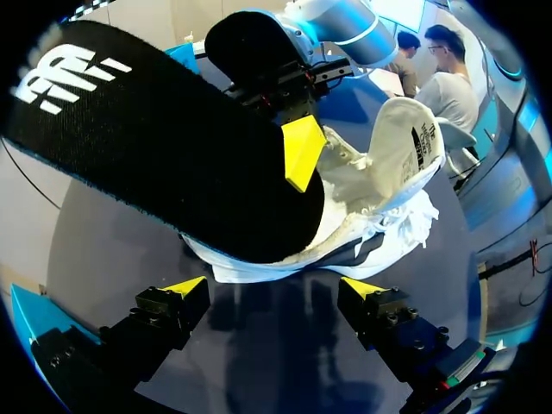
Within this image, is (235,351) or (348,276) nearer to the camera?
(235,351)

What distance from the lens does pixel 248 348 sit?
151mm

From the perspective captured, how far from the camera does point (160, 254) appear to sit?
195 millimetres

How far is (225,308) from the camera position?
0.561 feet

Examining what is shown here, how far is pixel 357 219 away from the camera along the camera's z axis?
9.9 cm

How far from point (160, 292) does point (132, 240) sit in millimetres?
204

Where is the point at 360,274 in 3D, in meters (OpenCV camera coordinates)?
(0.094, 0.070, 0.177)

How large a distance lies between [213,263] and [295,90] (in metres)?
0.147

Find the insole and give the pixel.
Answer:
(155, 146)

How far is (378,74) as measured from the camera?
0.918 meters

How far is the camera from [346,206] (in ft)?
0.635

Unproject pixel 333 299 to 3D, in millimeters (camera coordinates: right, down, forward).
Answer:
(65, 98, 177)

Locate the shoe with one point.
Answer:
[379,172]

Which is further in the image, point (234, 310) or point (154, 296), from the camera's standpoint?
point (234, 310)

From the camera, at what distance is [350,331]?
15.8 cm

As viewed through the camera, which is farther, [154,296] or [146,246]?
[146,246]

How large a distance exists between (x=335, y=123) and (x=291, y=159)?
29.3cm

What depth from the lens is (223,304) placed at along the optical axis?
0.569 feet

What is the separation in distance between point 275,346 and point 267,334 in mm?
17
